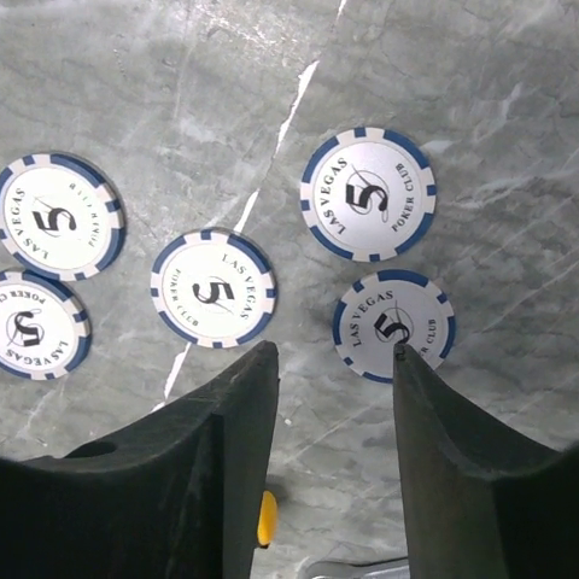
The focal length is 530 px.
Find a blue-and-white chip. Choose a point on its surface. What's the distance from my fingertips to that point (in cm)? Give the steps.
Where the fingertips would meet: at (332, 353), depth ≈ 14.9 cm
Blue-and-white chip: at (57, 214), depth ≈ 16.0 cm
Ahead = object depth − fingertip depth = 16.0 − 14.9 = 1.1 cm
Right of the fingertips ≈ -8.5 cm
Down from the fingertips ≈ -4.1 cm
Total distance = √(ahead² + right² + down²) = √(1.1² + (-8.5)² + (-4.1)²) = 9.5 cm
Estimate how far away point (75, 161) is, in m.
0.15
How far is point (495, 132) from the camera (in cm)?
15.0
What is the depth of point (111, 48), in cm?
14.5
